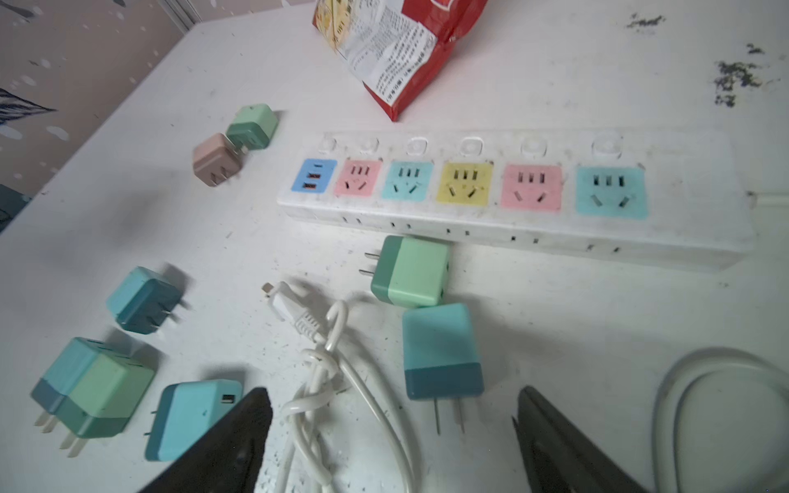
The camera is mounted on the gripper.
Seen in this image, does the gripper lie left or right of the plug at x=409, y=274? left
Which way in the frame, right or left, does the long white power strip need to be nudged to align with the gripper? left
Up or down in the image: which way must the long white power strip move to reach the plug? down
